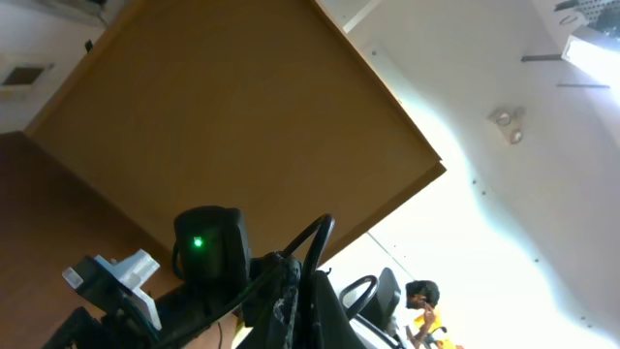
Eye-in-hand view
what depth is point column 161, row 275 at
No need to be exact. 86 cm
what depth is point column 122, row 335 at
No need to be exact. 27 cm
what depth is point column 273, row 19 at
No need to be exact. 78 cm
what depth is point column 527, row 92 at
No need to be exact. 254 cm
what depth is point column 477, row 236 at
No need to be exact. 287 cm
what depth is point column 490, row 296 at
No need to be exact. 302 cm
